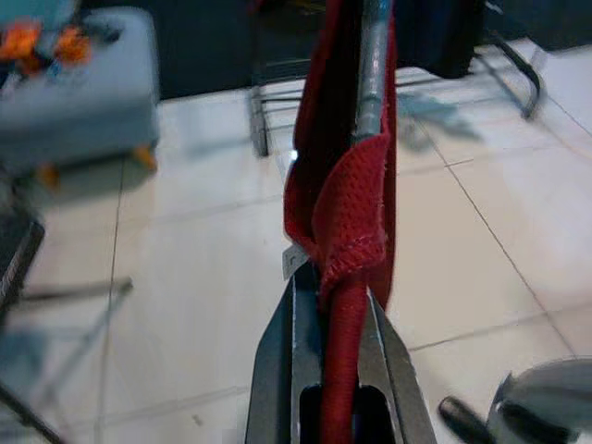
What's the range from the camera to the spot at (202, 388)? 82.7 cm.
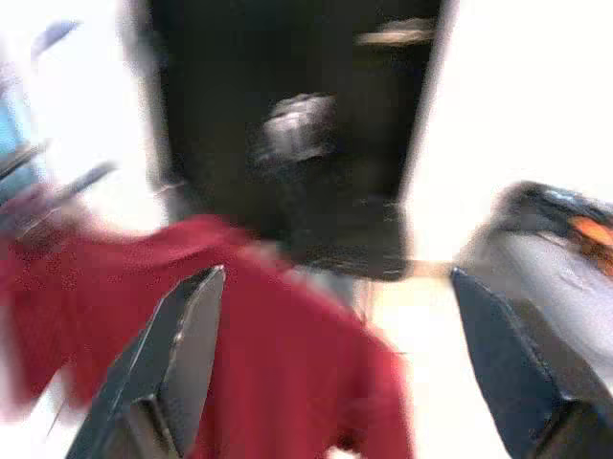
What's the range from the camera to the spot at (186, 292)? 9.2 cm.
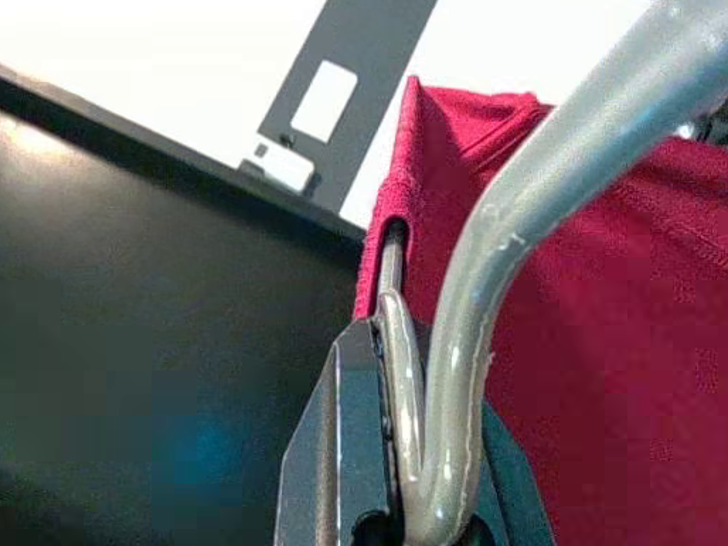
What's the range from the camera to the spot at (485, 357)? 6.2 cm.
